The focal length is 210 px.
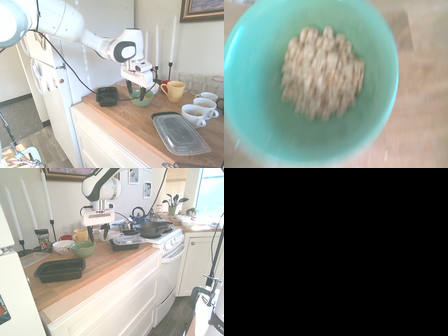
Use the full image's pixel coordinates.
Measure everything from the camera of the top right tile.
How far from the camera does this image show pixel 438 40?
26.1cm

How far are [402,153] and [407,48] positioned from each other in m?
0.124

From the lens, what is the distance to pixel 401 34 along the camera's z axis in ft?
0.863

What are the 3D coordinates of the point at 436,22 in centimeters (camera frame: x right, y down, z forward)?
(12.4, -7.3, 26.5)

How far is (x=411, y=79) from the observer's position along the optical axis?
0.253 meters

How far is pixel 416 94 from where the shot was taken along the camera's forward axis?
250 mm

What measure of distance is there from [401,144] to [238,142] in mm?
185

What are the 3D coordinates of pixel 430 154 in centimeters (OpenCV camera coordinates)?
(10.4, 8.0, 23.8)

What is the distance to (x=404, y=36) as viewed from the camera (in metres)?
0.263

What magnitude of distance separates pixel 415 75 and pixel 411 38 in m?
0.046

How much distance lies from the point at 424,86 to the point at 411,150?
7.5cm

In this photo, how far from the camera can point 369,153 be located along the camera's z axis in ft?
0.788

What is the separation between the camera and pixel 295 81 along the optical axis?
235 millimetres

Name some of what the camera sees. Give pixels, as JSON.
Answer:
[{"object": "green bowl", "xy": [259, 122]}]

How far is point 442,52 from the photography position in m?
0.259
